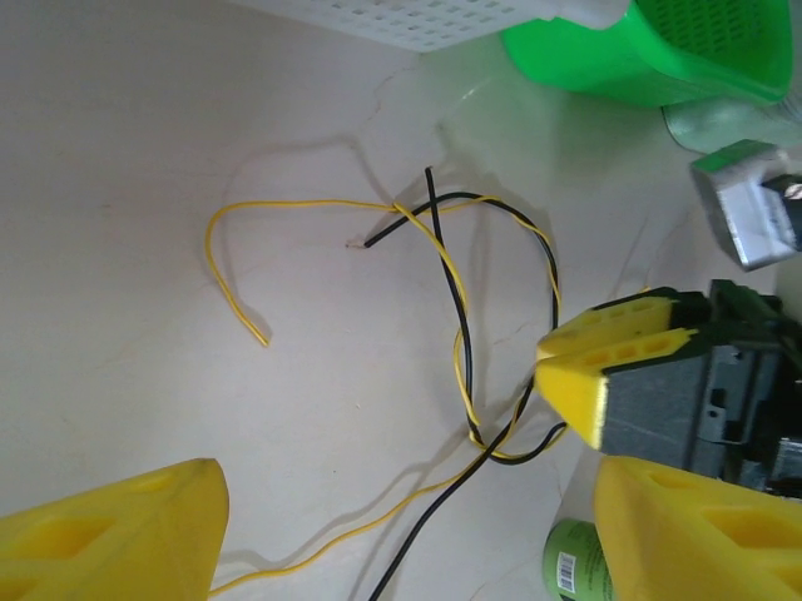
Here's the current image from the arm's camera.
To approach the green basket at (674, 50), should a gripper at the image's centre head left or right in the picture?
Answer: Right.
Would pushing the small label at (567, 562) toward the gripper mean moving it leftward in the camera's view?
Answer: Yes.
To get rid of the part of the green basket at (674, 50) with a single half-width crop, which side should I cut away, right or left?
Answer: Right.
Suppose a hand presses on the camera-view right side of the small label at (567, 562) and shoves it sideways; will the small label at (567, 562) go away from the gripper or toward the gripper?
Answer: Toward the gripper.
